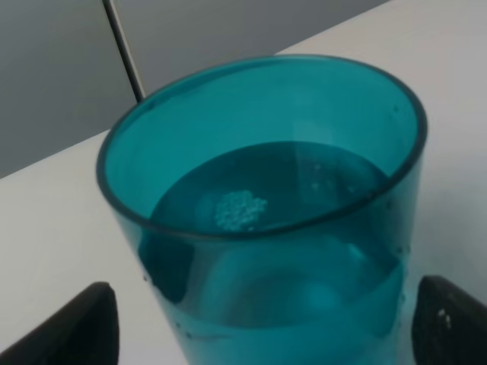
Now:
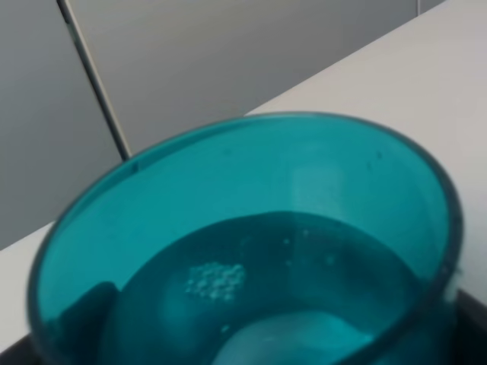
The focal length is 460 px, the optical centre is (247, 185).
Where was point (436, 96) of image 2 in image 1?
[441, 66]
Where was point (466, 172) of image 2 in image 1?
[451, 138]
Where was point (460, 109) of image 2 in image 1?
[461, 79]
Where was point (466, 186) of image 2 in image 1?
[448, 150]
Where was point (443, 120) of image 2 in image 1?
[442, 89]
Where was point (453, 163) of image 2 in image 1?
[442, 129]
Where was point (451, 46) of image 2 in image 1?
[467, 17]
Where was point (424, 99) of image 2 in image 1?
[429, 67]
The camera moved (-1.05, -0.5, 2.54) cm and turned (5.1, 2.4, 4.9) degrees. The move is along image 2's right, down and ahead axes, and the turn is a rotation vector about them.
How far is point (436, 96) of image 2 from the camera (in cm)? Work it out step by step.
In image 1: (441, 66)
Lens distortion: small
Corrected for the turn = (441, 66) rotated by (-5.1, -2.4, -4.9) degrees = (406, 96)
Shift in x = 406 − 436 = -30 px
Pixels from centre = 406 − 247 = 159 px
Depth = (focal length × move right − pixels from centre × move ahead) / shift = (460 × (-1.05) − 159 × 2.54) / (-30) = (-483 − 403.86) / (-30) = -886.86 / (-30) = 29.6 cm
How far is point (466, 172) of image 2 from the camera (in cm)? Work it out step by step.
In image 1: (451, 138)
Lens distortion: small
Corrected for the turn = (451, 138) rotated by (-5.1, -2.4, -4.9) degrees = (424, 164)
Shift in x = 424 − 466 = -42 px
Pixels from centre = 424 − 247 = 177 px
Depth = (focal length × move right − pixels from centre × move ahead) / shift = (460 × (-1.05) − 177 × 2.54) / (-42) = (-483 − 449.58) / (-42) = -932.58 / (-42) = 22.2 cm
